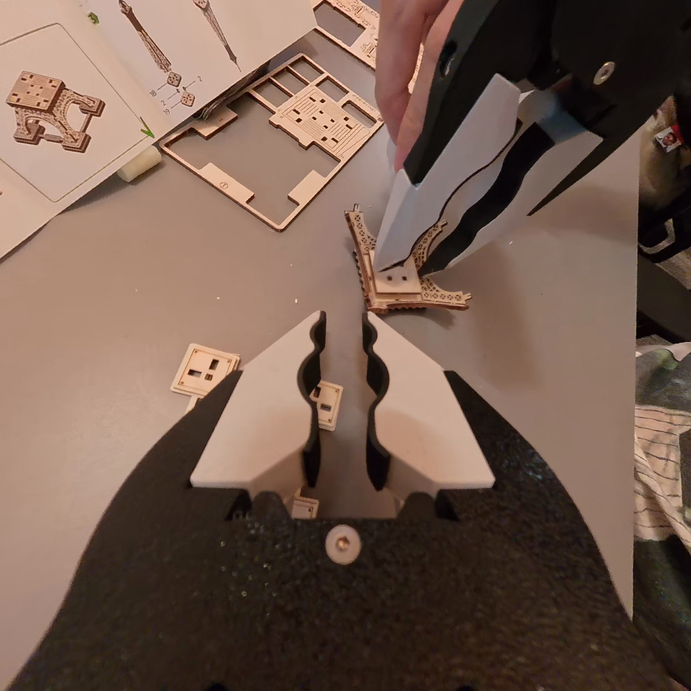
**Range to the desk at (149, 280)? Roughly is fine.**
About 6 in from the camera.

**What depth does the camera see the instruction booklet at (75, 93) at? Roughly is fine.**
The instruction booklet at (75, 93) sits about 6 in away.

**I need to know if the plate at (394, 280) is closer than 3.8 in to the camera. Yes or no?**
No.

